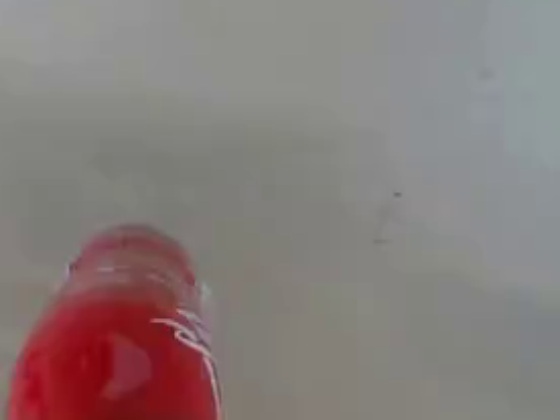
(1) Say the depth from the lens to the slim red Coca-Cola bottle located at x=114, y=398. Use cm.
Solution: 16 cm
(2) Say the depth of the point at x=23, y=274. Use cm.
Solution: 50 cm
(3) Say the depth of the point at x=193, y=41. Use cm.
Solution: 47 cm
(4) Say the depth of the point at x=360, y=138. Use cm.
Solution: 46 cm
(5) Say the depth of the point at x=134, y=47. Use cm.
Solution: 47 cm
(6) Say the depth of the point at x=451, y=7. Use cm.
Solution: 45 cm
